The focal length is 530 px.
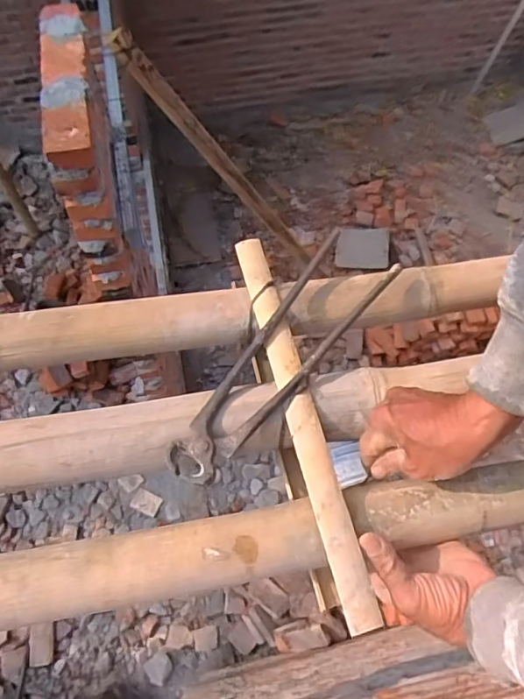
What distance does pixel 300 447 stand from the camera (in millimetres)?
472

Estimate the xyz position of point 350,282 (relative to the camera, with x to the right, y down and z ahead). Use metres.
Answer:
(0.096, -0.073, 0.580)

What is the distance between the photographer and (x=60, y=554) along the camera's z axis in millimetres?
446

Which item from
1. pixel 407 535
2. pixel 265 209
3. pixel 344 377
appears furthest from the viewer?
pixel 265 209

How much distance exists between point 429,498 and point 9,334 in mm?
438

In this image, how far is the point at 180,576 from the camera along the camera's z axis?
0.45 meters

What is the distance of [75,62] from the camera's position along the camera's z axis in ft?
3.50

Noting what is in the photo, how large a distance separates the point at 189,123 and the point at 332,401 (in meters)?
1.67

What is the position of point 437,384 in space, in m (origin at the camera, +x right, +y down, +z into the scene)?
(0.174, 0.035, 0.526)

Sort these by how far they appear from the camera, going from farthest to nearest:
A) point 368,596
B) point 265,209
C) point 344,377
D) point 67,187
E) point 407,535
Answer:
point 265,209, point 67,187, point 344,377, point 407,535, point 368,596

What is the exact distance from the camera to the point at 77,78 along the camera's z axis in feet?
3.34

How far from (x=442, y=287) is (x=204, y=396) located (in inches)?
11.43

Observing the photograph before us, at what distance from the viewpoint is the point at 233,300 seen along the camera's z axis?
1.848 ft

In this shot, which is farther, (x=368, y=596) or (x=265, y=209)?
(x=265, y=209)

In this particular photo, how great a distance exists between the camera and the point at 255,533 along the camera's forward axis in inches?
18.19

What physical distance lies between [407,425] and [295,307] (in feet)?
0.61

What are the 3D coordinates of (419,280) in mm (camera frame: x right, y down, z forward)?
(176, -77, 594)

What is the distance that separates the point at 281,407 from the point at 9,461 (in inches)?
9.75

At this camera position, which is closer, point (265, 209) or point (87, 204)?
point (87, 204)

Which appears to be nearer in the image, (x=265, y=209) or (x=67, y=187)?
(x=67, y=187)

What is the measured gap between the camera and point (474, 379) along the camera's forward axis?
41.2 centimetres

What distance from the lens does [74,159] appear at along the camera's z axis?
38.46 inches

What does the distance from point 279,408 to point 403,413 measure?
11.3 centimetres
